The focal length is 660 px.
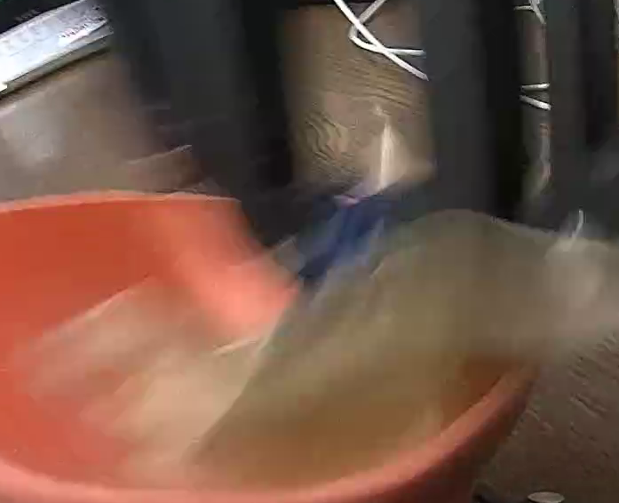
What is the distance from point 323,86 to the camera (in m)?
0.390

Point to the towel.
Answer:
(363,361)

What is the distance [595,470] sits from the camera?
170 mm

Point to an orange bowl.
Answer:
[39,324]

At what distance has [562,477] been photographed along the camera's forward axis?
0.564 feet

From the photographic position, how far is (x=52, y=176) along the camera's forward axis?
0.423 metres

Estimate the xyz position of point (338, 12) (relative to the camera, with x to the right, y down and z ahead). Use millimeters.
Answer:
(26, -176, 473)

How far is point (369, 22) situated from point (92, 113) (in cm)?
21.6

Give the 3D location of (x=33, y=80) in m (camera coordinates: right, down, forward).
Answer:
(-0.269, -0.175, 0.609)

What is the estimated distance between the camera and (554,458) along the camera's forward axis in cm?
17.8

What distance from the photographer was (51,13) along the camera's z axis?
2.432 ft

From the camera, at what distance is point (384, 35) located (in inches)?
16.35

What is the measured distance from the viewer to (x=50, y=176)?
425mm
